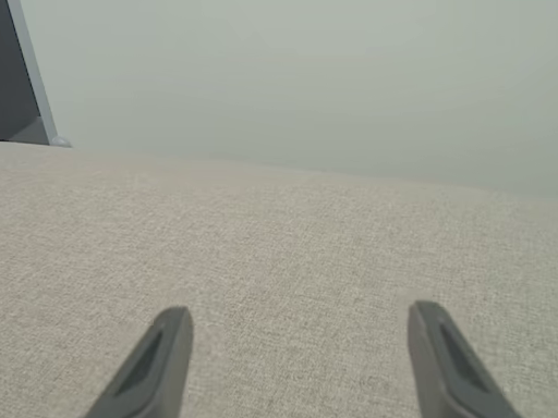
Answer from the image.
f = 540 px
Q: Depth order question: does the spot at pixel 52,388 come after the spot at pixel 251,120 going away from the camera? (Y/N)
A: N.
Q: the spot at pixel 106,17 further than 200 centimetres from cam
(Y/N)
A: N.
Q: Measure the straight-line distance from the spot at pixel 106,17 to the spot at pixel 302,293.
A: About 68.2 centimetres.
